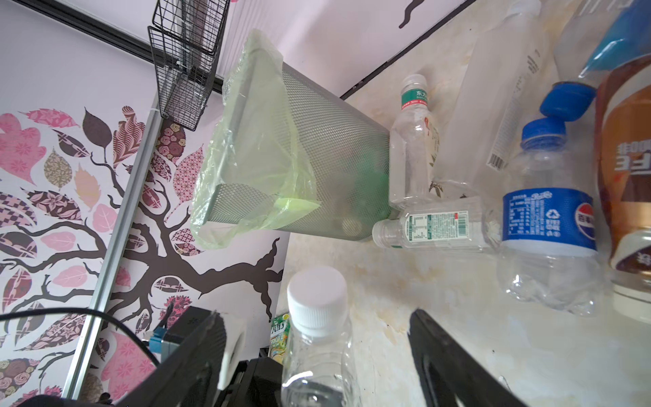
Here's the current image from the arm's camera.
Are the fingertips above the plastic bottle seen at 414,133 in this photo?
No.
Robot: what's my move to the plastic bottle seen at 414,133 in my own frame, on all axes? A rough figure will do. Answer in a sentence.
From the current fingertip position, the plastic bottle seen at 414,133 is reached by moving 145mm right, 12mm up and 265mm forward.
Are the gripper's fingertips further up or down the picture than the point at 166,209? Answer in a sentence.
The gripper's fingertips are further down in the picture.
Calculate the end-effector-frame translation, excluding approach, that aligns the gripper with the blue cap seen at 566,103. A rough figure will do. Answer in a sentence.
For the TCP to aim directly at the blue cap seen at 566,103, the required in-plane correction is 224mm right and 63mm up.
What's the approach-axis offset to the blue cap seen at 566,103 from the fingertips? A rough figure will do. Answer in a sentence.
Looking down the gripper's axis, the fingertips are behind the blue cap seen at 566,103 by 149mm.
